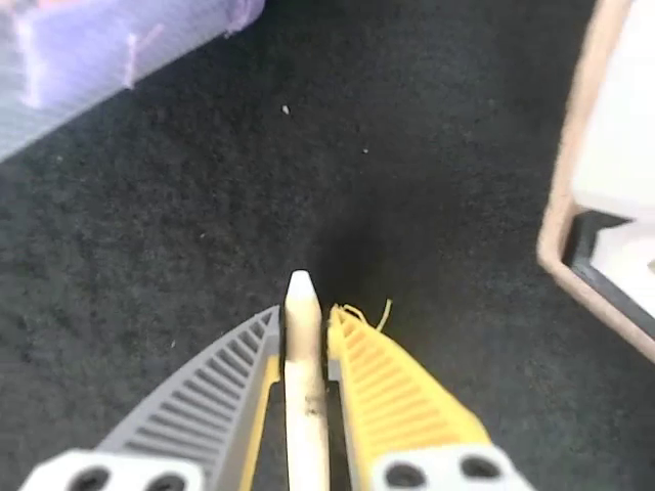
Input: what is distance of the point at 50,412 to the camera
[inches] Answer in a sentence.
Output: Relative to the camera, the point at 50,412 sits at a depth of 7 in.
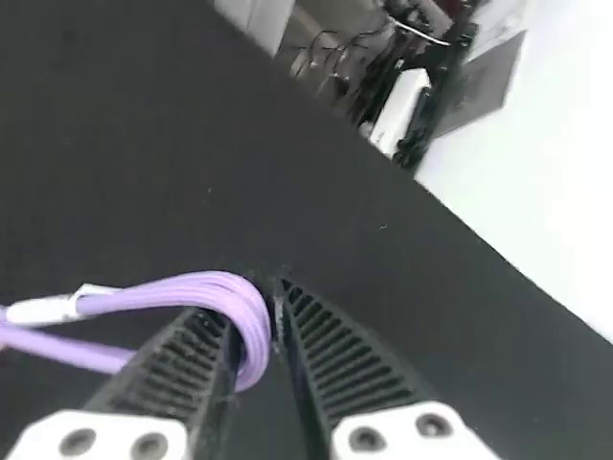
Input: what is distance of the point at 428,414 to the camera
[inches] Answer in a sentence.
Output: Relative to the camera, the point at 428,414 sits at a depth of 3 in.
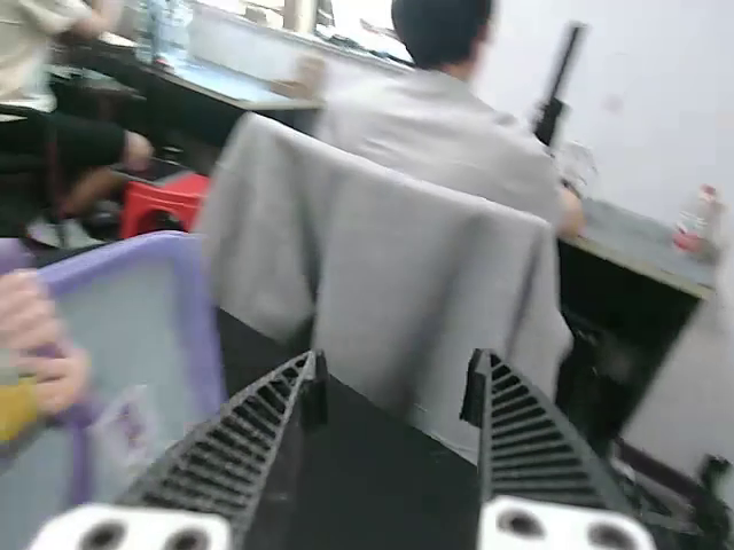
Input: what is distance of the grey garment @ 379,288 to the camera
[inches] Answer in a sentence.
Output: Relative to the camera, the grey garment @ 379,288 sits at a depth of 29 in.
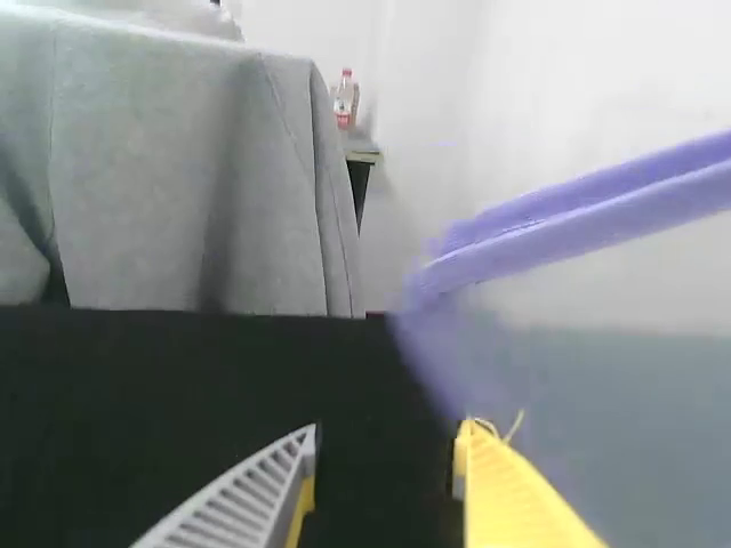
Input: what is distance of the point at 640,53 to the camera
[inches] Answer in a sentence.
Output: Relative to the camera, the point at 640,53 sits at a depth of 40 in.
